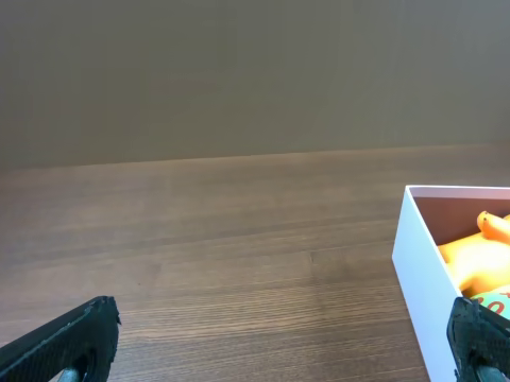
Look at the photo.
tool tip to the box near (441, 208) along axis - 227 mm.
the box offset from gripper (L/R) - Right by 153 mm.
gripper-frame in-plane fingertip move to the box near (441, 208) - Right by 153 mm and down by 91 mm.
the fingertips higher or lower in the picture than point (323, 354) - Higher.
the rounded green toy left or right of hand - Right.
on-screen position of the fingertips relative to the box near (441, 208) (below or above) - Below.
